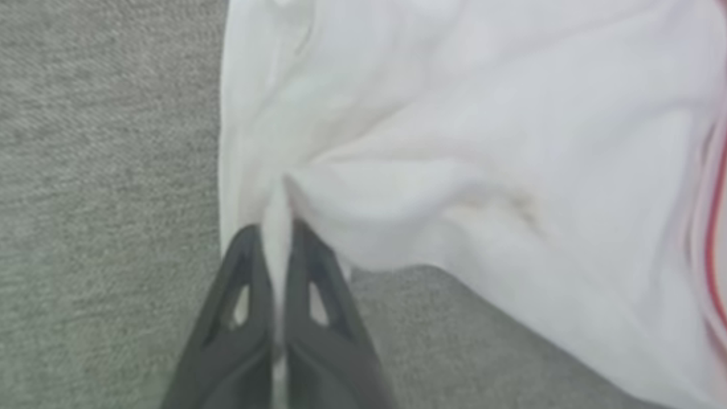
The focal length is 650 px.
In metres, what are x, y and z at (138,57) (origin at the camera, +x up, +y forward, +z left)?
(0.028, 0.119, 0.043)

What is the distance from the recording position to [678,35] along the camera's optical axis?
0.13 m

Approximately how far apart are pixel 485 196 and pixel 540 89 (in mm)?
23

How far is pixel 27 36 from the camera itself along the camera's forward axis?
0.377 ft

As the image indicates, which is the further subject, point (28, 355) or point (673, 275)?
point (673, 275)

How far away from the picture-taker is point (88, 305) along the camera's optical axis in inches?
4.44

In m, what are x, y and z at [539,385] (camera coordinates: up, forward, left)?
(-0.036, 0.132, -0.034)

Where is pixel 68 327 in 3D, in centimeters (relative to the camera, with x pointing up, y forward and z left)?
(-2.2, 11.2, 5.3)

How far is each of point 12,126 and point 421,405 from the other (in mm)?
93

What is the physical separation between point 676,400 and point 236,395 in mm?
96

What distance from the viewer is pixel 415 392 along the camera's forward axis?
0.412 ft

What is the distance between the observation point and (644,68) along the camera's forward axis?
129 millimetres

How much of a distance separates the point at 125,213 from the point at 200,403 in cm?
5.7

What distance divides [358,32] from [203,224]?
0.148ft

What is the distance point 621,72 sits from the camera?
128 mm

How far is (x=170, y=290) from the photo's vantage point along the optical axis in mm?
116

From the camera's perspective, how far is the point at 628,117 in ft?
0.42

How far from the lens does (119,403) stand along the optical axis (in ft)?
0.37
